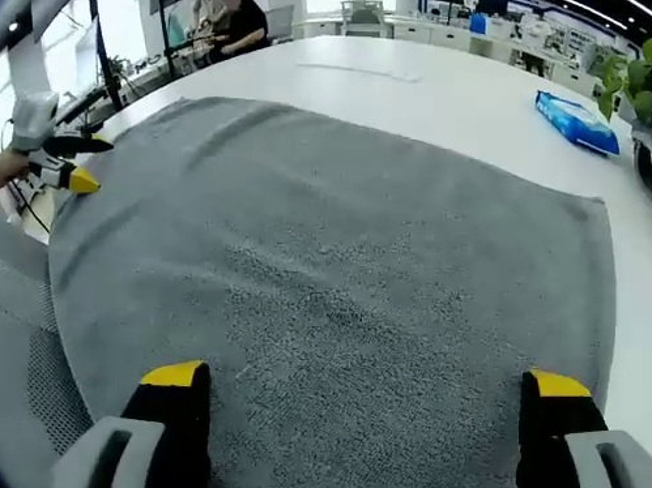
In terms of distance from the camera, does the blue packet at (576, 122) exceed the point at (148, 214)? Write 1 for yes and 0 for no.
1
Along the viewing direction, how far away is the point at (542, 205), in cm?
17.6
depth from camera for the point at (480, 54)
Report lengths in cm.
194.4
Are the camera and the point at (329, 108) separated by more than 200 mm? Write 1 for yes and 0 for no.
1
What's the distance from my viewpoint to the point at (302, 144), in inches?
10.0
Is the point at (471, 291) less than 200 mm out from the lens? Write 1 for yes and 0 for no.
1
